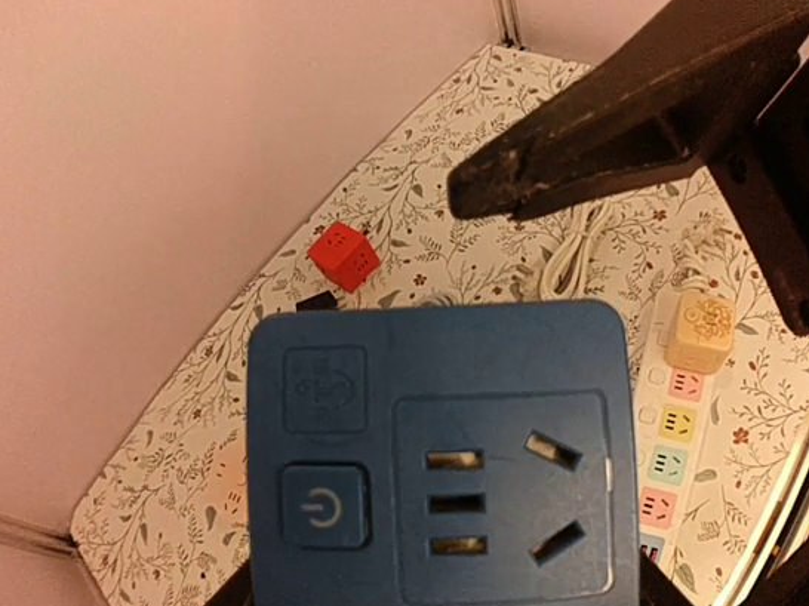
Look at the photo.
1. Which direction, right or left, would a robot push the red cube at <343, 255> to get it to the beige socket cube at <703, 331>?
right
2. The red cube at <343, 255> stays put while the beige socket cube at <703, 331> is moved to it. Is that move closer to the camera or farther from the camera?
farther
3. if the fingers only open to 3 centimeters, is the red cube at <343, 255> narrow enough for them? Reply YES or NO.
NO
